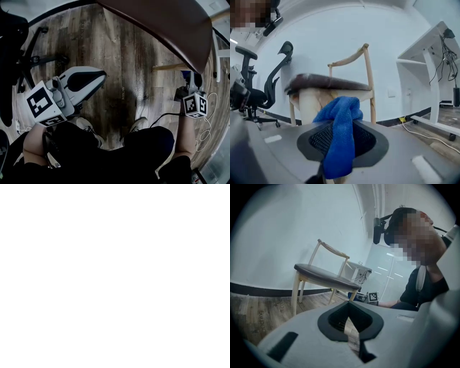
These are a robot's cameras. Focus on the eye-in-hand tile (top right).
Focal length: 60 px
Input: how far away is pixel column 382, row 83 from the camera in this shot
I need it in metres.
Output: Approx. 0.615 m.
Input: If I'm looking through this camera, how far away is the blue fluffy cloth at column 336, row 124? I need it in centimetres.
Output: Approx. 9.2 cm.
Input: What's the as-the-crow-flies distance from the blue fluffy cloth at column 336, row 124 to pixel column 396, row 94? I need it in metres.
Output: Approx. 0.755 m.
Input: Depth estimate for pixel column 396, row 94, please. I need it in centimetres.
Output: Approx. 59.0 cm.
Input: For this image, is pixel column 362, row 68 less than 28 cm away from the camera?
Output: No.
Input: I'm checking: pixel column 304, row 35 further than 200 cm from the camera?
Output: No.
